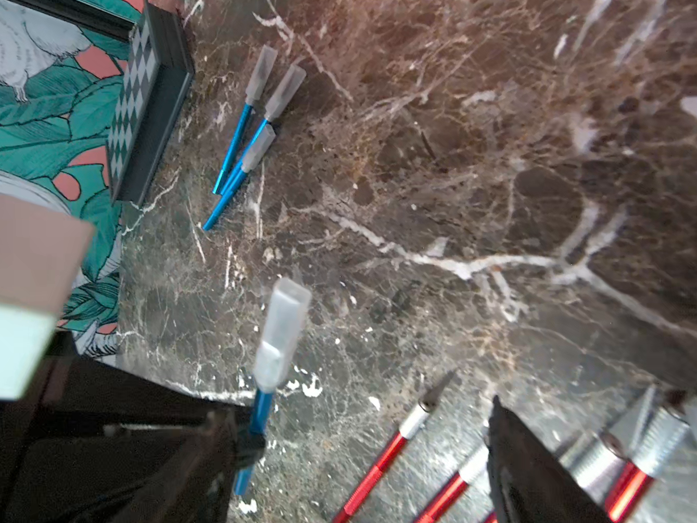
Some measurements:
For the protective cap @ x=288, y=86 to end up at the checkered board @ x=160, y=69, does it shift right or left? Left.
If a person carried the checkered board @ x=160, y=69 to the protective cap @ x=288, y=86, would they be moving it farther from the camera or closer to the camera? Closer.
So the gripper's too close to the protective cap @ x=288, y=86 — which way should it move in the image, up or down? Down.
